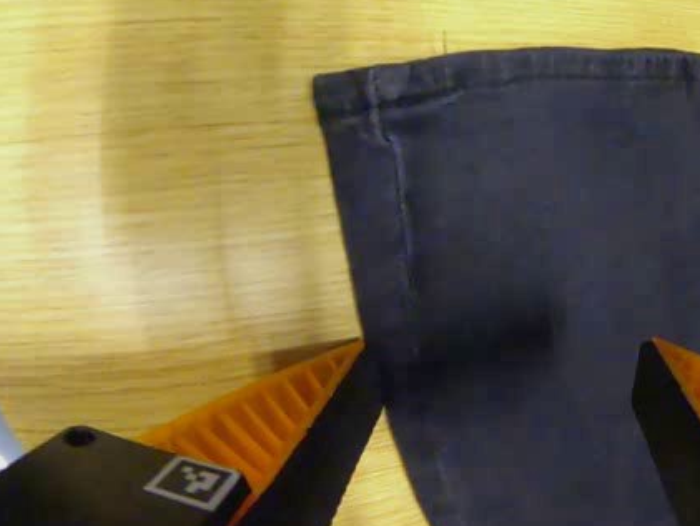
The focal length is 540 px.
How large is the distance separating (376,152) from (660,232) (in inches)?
5.13

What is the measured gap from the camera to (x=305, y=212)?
0.509 ft

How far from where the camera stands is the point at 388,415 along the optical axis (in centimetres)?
17.2

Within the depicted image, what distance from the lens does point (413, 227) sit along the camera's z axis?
0.161 metres

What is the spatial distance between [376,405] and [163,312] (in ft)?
0.230

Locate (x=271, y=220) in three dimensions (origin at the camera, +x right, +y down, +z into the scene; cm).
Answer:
(-2.3, -1.3, 15.2)

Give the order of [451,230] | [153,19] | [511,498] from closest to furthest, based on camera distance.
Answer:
[153,19] → [451,230] → [511,498]

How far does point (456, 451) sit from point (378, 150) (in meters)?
0.119

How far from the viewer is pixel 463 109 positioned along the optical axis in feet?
0.521

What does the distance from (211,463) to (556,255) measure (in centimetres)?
13.9

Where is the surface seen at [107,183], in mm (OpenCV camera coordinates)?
(-69, -20, 136)

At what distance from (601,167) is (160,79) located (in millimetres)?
157

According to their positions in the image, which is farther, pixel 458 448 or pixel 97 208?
pixel 458 448

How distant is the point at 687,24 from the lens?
0.633ft

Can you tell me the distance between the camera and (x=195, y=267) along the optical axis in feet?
0.485

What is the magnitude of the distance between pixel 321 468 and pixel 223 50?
0.412 ft

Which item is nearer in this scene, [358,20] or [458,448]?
[358,20]

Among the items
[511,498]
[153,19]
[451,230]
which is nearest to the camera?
[153,19]

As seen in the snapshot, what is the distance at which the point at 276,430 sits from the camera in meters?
0.119

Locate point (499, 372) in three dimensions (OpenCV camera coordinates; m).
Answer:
(0.049, 0.044, 0.177)

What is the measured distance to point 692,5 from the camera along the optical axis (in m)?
0.193

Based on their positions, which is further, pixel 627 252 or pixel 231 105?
pixel 627 252

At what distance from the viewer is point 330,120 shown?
0.151 m
